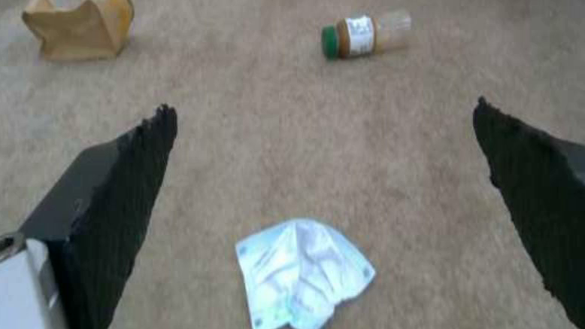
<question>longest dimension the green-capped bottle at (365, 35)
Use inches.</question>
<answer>6.8 in</answer>
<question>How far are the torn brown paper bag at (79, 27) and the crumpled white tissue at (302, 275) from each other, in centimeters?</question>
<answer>52.2 cm</answer>
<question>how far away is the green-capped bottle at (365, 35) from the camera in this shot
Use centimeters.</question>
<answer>64.2 cm</answer>
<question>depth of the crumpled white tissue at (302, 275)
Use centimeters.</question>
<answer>36.5 cm</answer>
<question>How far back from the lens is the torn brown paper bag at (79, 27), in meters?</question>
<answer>0.630 m</answer>
